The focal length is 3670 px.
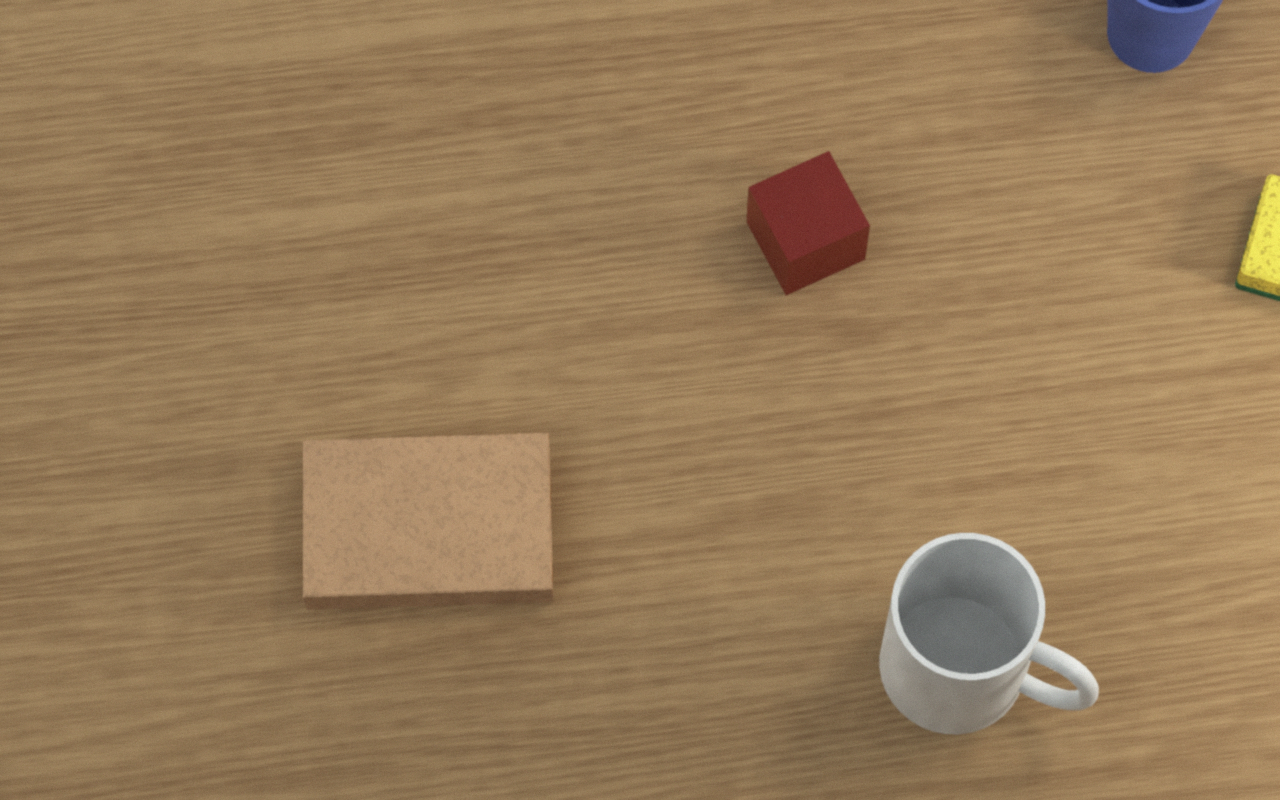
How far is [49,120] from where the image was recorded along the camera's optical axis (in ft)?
6.438

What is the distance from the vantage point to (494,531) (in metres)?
1.858

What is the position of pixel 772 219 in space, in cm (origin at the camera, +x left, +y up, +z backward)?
(-6.8, 9.3, -189.1)

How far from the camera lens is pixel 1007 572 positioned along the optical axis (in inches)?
70.77

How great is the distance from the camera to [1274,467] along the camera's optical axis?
1.893m

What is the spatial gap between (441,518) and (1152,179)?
1.383ft

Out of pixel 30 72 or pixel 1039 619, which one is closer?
pixel 1039 619

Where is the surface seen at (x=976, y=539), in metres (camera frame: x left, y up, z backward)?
(-0.163, -0.067, -1.774)

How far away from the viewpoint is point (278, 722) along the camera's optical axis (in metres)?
1.848

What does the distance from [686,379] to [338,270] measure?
0.632 ft

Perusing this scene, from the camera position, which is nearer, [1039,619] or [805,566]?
[1039,619]

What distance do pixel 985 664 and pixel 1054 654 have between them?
0.090 metres

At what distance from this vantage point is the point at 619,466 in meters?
1.894

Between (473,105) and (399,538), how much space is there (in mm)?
254

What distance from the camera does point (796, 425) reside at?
1902 mm

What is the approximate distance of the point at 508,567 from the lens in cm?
185.1
